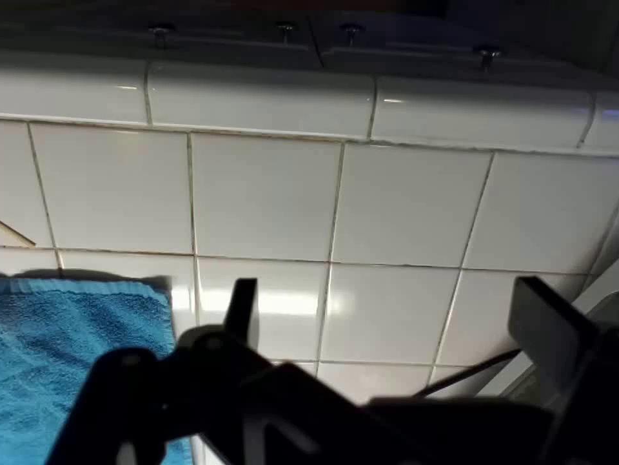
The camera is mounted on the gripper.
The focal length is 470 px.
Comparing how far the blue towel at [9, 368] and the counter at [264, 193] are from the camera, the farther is the blue towel.
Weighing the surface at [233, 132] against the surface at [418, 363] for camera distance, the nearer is the surface at [233, 132].
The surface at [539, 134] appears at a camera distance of 0.347 metres.
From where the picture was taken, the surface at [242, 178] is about 0.358 metres away.
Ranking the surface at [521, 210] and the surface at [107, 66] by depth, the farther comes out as the surface at [521, 210].
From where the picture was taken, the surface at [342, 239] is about 0.388 metres away.
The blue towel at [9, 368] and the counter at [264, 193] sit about 0.297 metres from each other.
